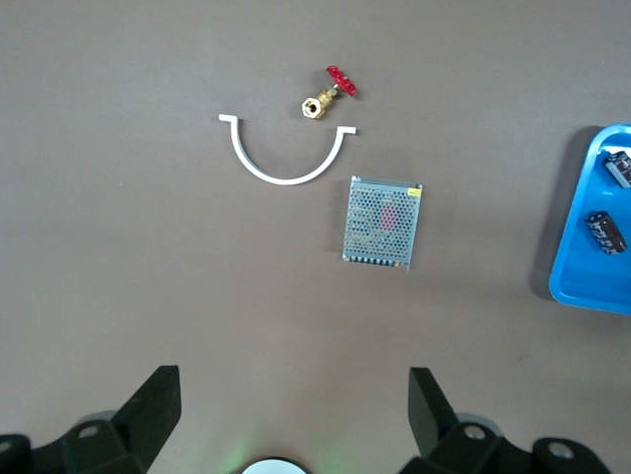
### which is deeper the point at [164, 456] or the point at [171, 131]
the point at [164, 456]

### which is deeper the point at [401, 95] or the point at [189, 426]
the point at [189, 426]

### Guess how far the point at [379, 301] is from the lens.
0.625 meters

### The point at [386, 175] is how far from the camera?
0.583 meters

### Say the depth of the point at [230, 107].
0.577 meters

### Measure the point at [171, 131] to the point at [401, 95], straight line.
0.346 meters

